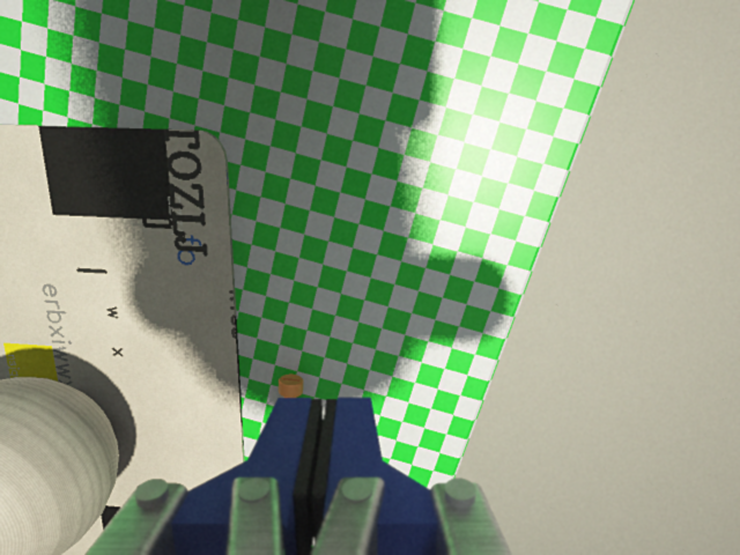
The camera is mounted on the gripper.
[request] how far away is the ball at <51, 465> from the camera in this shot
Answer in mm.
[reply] About 165 mm.
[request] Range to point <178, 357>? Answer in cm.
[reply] Somewhere near 20 cm.
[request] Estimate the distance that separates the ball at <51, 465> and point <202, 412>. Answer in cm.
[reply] 6 cm or so.
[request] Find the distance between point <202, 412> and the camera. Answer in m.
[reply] I'd estimate 0.21 m.
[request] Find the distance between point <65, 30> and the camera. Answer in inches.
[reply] Its depth is about 7 in.
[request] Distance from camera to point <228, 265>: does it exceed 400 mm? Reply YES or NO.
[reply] NO.
